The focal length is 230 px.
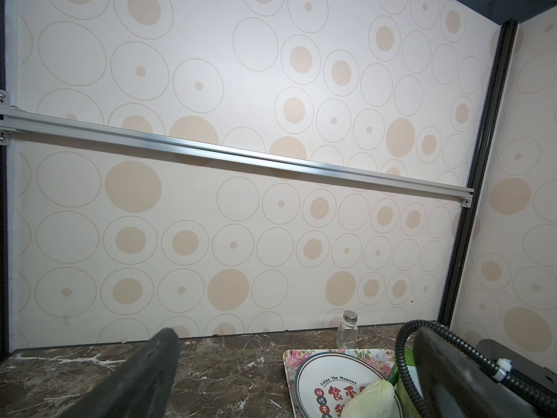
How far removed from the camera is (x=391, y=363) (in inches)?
21.32

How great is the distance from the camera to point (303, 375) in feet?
1.518

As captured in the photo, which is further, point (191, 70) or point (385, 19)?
point (385, 19)

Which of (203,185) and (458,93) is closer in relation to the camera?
(203,185)

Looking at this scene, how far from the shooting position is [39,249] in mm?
504

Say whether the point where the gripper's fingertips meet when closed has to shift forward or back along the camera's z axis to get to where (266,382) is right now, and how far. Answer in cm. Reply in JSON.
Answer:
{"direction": "forward", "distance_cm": 37.0}

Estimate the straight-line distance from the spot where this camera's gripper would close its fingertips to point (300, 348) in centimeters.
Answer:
54.9

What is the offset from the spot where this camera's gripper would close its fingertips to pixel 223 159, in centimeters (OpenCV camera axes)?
(-12.8, -15.4, 44.0)

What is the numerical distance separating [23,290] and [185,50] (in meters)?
0.565

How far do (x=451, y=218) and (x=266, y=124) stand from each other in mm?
692

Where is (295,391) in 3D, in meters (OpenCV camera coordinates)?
(0.033, 0.308, 0.419)

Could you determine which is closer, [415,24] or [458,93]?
[415,24]

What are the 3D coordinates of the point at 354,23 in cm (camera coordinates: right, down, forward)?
(19.9, -44.7, 58.8)

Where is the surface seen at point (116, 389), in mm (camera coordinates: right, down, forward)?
(-45, 47, 68)

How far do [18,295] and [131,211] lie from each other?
254mm

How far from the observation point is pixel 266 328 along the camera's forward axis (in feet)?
2.147

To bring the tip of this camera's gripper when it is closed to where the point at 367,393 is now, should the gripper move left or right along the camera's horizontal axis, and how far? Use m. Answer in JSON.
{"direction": "right", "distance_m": 0.152}

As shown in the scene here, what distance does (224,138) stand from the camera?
55.7cm

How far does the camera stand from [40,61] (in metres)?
0.463

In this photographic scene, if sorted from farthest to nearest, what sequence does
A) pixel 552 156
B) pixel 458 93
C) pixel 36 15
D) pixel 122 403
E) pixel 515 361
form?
pixel 458 93 > pixel 552 156 > pixel 36 15 > pixel 515 361 > pixel 122 403

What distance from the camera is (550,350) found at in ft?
1.784

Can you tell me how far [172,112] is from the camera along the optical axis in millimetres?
525

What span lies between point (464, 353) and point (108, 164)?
0.650 m

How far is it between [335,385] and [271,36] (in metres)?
0.727

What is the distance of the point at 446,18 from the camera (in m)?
0.650

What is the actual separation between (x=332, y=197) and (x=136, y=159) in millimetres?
479

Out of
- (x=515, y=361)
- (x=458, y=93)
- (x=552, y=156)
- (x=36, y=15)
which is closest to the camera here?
(x=515, y=361)
